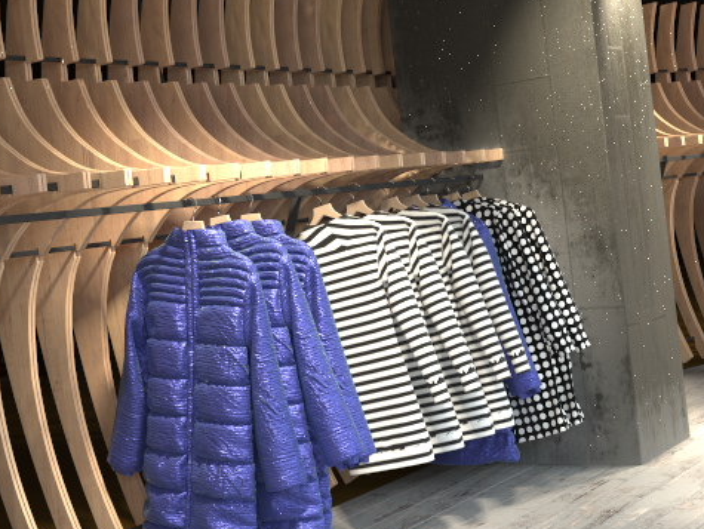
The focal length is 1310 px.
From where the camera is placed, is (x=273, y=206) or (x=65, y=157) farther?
(x=273, y=206)

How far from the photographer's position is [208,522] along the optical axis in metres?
4.63

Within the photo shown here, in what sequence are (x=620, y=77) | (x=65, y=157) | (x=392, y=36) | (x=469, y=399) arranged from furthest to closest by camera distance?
1. (x=392, y=36)
2. (x=620, y=77)
3. (x=469, y=399)
4. (x=65, y=157)

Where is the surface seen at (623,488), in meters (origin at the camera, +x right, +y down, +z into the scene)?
(1.18, 0.97, 5.74)

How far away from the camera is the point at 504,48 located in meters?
6.33

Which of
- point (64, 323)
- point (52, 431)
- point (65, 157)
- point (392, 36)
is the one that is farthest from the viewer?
point (52, 431)

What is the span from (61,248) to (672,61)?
5447 mm

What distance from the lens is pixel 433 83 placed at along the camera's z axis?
21.6ft

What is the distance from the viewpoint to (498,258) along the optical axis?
6040mm

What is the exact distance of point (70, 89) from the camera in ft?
16.9

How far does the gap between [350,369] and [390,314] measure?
0.30 metres

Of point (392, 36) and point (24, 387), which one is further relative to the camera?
point (392, 36)

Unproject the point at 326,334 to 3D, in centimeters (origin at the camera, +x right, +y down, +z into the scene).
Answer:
(-9, 25, 478)

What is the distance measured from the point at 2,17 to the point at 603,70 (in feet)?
15.1

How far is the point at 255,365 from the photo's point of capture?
455 cm

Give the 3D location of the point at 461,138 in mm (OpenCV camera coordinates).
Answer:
(547, -629, 6521)

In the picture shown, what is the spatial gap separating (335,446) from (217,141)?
5.10 feet

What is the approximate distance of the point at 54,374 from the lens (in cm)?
509

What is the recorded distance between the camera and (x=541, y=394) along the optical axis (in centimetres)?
598

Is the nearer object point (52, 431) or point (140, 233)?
point (140, 233)

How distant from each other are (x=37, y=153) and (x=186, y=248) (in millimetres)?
651

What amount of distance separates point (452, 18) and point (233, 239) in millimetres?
2263

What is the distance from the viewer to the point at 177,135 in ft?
17.6
